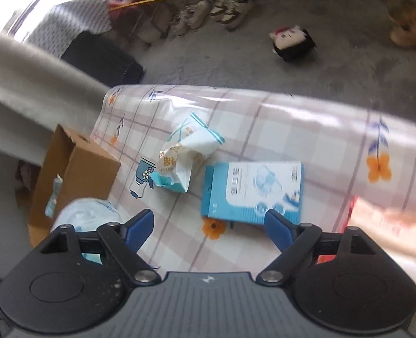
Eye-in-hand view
Seen from the camera, pixel (x=332, y=212) lies at a depth of 20.7 centimetres.
Seen from the camera, the white plastic bag at (x=90, y=215) lies at a depth of 34.1 centimetres.
Seen from the camera, pixel (x=212, y=220) lies at a depth of 28.7 centimetres.
Seen from the camera, the tissue pack at (x=185, y=163) lies at a depth of 28.9 centimetres.
